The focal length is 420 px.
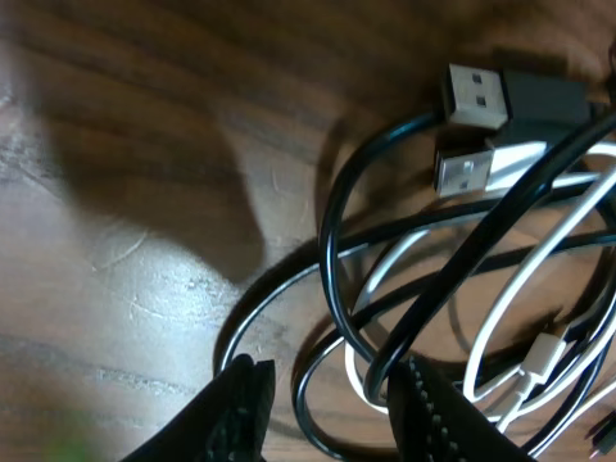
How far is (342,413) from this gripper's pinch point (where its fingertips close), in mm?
64

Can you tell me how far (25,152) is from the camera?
0.261ft

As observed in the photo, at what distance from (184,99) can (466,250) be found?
2.56 inches

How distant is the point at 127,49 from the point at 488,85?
7.0cm

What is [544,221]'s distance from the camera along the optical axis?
122 mm

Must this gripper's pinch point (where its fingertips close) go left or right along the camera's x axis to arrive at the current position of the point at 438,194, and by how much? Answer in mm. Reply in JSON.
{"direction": "right", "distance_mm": 28}

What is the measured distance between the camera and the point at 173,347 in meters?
0.113

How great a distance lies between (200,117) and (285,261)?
0.041 meters

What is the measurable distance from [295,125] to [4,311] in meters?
0.077

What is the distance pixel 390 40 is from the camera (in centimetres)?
8.4

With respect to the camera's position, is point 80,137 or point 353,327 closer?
point 80,137

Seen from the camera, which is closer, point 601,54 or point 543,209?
point 601,54

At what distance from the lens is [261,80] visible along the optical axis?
82 millimetres

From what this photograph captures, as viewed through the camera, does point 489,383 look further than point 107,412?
Yes

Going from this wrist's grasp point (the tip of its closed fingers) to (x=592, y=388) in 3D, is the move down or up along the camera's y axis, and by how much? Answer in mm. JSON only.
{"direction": "down", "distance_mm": 41}

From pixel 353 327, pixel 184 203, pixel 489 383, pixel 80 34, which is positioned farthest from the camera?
pixel 489 383

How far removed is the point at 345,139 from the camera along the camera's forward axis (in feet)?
0.306

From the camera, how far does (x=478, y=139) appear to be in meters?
0.099

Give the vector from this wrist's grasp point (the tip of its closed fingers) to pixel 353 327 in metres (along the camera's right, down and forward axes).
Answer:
(0.008, -0.008, 0.017)

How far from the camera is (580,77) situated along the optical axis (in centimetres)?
9.9

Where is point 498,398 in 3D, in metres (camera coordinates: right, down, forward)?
(0.078, 0.069, 0.166)

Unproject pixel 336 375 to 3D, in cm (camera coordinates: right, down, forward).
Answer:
(1.0, 4.8, 13.7)

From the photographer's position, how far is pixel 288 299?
11.4 centimetres

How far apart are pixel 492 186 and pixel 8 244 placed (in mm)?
109

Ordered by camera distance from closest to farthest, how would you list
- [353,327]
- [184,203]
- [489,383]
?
[184,203] → [353,327] → [489,383]

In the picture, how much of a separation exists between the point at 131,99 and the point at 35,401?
0.086 m

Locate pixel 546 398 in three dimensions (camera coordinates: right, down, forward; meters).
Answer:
(0.093, 0.065, 0.156)
